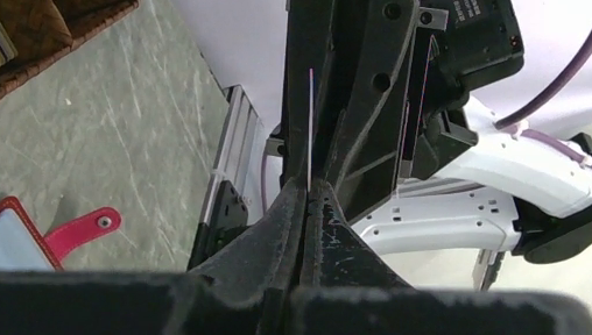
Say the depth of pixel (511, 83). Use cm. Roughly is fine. Close to 76 cm.
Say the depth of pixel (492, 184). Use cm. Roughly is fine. Close to 43 cm.
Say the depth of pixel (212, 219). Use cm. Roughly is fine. Close to 61 cm.
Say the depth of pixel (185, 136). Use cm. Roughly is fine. Close to 60 cm.
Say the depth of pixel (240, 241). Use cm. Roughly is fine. Close to 10 cm.
